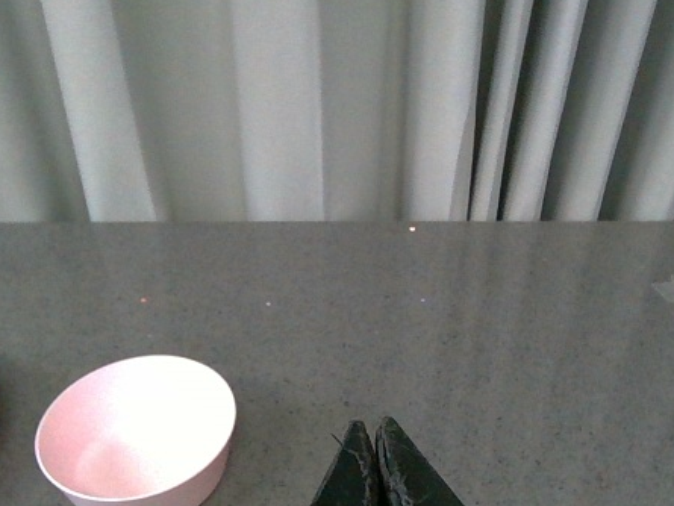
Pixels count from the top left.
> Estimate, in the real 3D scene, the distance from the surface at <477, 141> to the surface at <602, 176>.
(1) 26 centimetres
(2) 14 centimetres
(2)
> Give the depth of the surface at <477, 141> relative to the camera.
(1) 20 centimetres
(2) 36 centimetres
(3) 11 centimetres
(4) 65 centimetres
(4)
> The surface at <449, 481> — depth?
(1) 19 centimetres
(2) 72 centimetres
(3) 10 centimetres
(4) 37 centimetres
(4)
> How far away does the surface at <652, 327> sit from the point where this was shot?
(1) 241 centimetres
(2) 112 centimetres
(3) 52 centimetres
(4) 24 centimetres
(3)
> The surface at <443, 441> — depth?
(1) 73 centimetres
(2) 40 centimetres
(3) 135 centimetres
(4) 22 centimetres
(2)
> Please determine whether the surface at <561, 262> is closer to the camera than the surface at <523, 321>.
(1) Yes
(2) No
(2)
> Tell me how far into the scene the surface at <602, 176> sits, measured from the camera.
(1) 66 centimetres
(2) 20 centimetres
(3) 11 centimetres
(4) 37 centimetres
(1)
